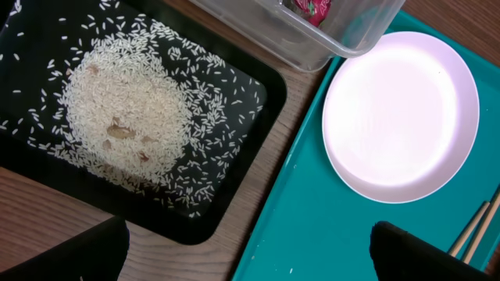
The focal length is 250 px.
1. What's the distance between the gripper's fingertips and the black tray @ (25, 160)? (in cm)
approximately 26.0 centimeters
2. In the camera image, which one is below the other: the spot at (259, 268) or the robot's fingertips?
the spot at (259, 268)
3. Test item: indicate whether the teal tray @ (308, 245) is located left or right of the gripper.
right
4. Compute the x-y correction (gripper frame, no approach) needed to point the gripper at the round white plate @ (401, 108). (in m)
right 0.175 meters and down 0.022 meters
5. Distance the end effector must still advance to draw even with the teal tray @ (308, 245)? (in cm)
approximately 14.5 centimeters
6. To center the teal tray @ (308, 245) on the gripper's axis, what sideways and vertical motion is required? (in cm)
right 6.9 centimeters and down 17.2 centimeters
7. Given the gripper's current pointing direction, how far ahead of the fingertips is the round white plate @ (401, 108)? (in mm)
approximately 208 millimeters
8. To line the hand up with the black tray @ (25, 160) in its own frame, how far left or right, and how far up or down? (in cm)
left 21.5 centimeters and down 5.0 centimeters
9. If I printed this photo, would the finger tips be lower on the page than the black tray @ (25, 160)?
yes
